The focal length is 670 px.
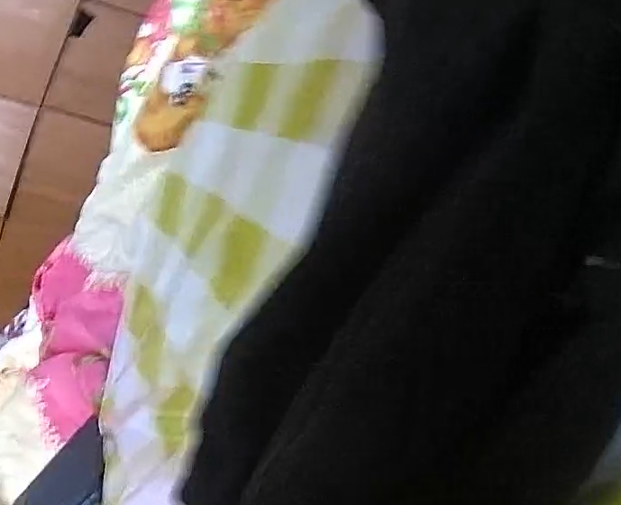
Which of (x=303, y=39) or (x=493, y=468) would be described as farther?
(x=303, y=39)

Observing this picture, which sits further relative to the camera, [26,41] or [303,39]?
[26,41]

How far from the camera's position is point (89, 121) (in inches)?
88.55

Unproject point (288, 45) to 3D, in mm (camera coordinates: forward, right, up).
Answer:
(484, -14, 155)

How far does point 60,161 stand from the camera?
2.245 m

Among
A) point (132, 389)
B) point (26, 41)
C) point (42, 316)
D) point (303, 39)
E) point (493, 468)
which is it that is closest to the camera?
point (493, 468)

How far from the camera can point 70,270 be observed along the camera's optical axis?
3.621ft

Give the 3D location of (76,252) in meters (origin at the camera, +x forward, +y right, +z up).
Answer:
(1.077, -0.386, 0.010)

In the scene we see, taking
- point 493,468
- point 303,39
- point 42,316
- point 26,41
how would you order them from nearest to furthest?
point 493,468, point 303,39, point 42,316, point 26,41

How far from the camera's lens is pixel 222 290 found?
433mm

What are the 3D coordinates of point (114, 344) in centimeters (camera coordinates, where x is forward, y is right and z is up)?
(71.9, -21.6, -9.7)

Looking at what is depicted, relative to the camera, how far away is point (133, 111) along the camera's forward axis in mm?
1095

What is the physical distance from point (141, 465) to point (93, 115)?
6.623ft

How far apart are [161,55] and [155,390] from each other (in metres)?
0.746

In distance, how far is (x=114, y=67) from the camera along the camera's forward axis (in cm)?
224.1

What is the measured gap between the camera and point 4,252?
2.239 metres

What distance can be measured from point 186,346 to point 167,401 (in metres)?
0.043

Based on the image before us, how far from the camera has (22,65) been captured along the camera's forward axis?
2.124m

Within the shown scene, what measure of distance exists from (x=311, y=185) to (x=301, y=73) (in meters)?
0.118

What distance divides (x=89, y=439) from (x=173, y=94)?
44.3 cm

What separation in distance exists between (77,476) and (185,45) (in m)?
0.548

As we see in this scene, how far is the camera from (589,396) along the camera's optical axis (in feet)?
0.436

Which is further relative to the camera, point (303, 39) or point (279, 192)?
point (303, 39)
